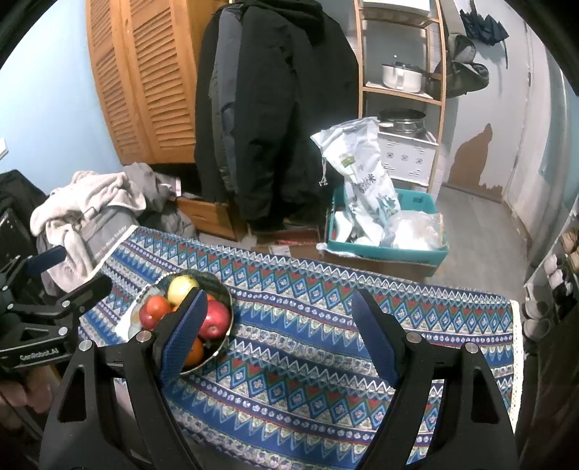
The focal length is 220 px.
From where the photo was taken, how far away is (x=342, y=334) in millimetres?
367

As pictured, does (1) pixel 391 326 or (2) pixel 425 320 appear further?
(2) pixel 425 320

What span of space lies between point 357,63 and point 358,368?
3.206ft

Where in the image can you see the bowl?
[223, 289]

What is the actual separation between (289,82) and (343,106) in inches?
7.82

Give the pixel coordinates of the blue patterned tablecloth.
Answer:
[308, 343]

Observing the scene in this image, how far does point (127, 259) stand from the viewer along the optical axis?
1.780ft

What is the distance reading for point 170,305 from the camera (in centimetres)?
40.8

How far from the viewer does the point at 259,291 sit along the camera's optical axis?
44.6 centimetres

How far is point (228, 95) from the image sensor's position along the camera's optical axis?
1.697 ft

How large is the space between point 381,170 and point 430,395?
0.609 metres

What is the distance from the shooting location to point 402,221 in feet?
1.774

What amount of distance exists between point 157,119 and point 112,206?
1.383 ft

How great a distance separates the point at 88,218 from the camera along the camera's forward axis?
500 millimetres

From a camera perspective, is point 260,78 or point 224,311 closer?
point 224,311

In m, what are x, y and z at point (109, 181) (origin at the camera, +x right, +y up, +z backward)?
(-0.585, 0.181, -0.588)

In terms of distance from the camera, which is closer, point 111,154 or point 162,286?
point 162,286

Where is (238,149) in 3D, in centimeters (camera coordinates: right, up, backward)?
(-11.3, 23.1, -57.5)

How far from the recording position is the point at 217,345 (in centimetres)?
35.7
